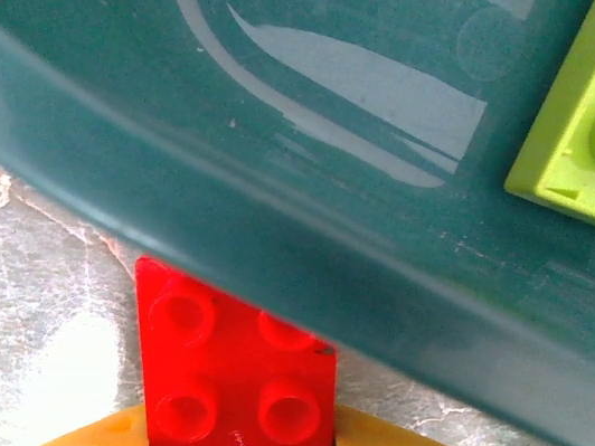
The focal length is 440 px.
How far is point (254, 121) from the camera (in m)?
0.080
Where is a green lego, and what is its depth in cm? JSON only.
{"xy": [555, 173], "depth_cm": 7.4}
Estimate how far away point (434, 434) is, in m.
0.100
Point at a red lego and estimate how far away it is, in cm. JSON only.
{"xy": [239, 385], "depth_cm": 6.8}
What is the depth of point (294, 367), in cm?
6.8
